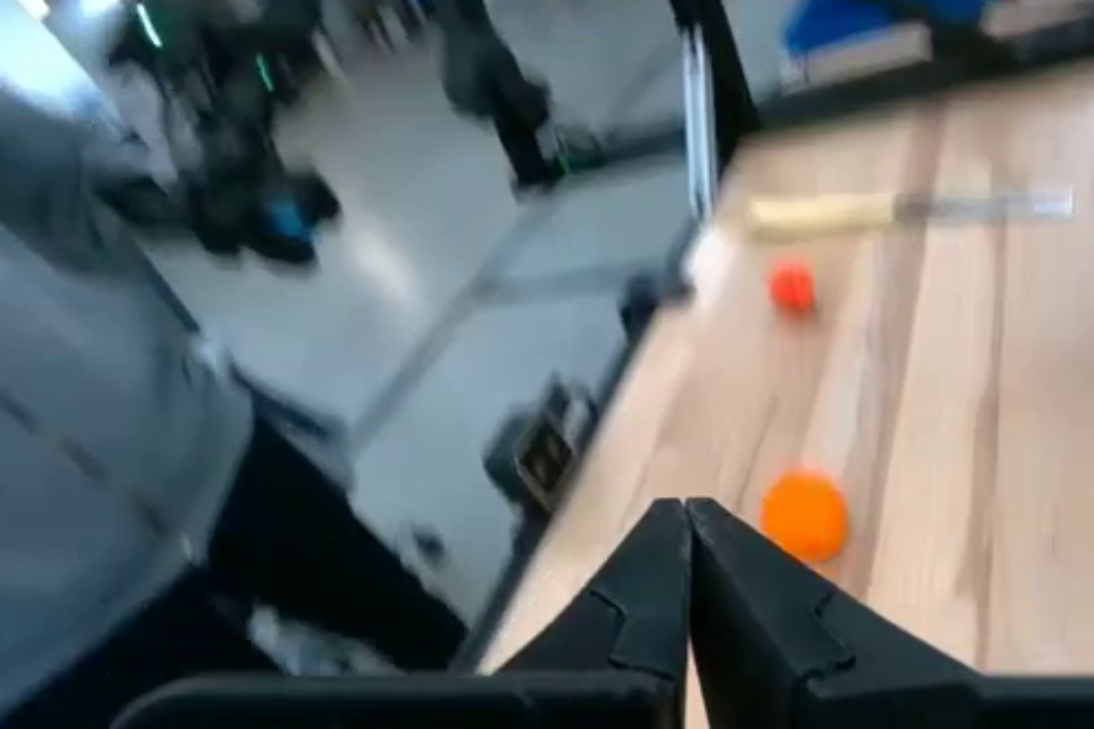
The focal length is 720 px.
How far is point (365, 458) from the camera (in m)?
2.169
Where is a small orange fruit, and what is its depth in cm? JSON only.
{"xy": [808, 510], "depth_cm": 32.4}
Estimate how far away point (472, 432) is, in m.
2.036
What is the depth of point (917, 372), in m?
0.390
